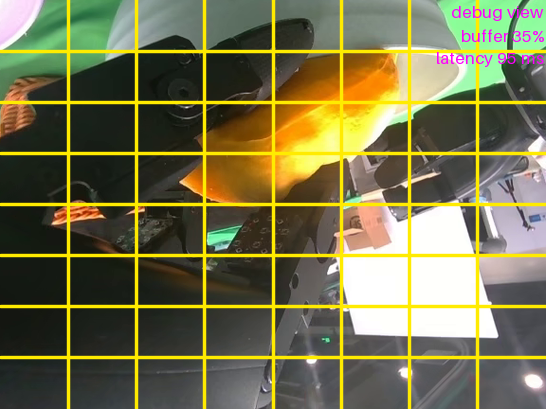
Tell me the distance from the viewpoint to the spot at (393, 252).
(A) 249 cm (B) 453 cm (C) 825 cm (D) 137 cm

(A)

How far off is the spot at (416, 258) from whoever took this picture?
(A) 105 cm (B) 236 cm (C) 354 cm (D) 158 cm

(B)

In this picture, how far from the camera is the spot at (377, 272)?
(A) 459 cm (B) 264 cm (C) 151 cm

(B)

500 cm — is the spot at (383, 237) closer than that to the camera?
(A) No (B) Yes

(B)

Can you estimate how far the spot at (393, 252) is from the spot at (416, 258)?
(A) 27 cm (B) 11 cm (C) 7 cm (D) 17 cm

(D)

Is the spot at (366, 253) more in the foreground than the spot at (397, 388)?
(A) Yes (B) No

(A)

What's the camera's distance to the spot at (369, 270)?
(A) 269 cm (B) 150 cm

(A)

